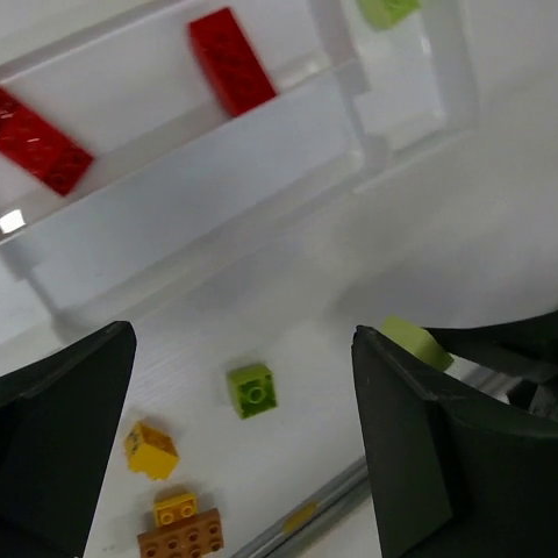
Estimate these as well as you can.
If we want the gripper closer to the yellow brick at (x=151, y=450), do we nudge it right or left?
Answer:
left
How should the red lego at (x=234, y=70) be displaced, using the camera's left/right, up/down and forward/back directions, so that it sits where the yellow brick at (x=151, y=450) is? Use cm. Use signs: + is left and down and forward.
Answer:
(+5.9, +25.3, +2.9)
